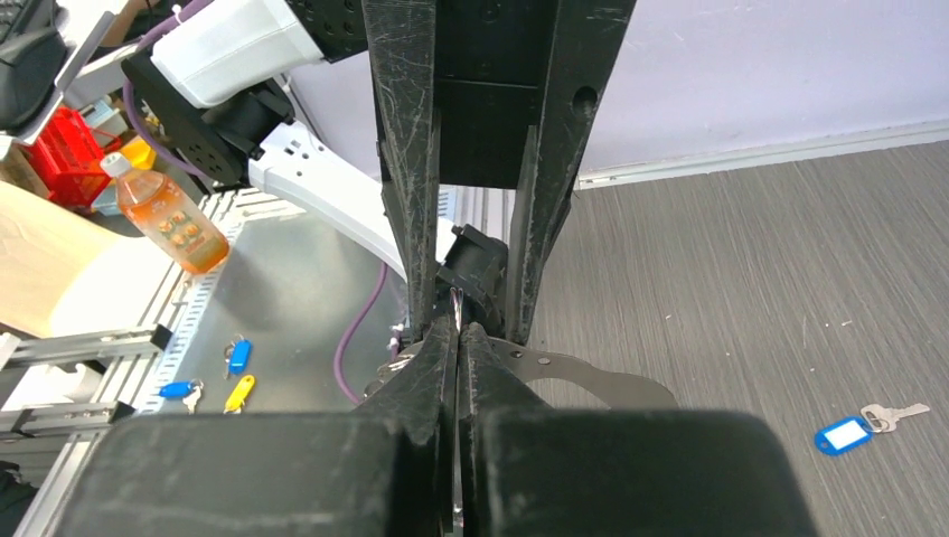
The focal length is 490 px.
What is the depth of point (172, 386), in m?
0.625
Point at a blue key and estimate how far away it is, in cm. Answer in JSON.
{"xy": [848, 433], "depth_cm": 41.6}
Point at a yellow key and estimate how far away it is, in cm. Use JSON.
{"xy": [235, 403], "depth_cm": 58.9}
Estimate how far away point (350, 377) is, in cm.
57.9
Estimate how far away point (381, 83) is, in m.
0.140
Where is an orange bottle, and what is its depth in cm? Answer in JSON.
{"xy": [156, 206], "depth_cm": 65.5}
